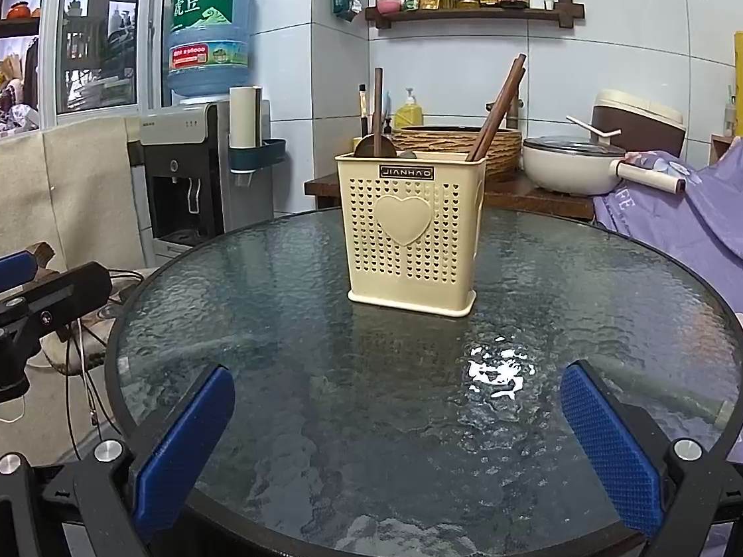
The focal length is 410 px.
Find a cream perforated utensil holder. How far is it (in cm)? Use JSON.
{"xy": [412, 215], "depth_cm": 38.7}
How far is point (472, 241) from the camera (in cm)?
38.8
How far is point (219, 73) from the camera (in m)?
1.03
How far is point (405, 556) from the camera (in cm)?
16.3
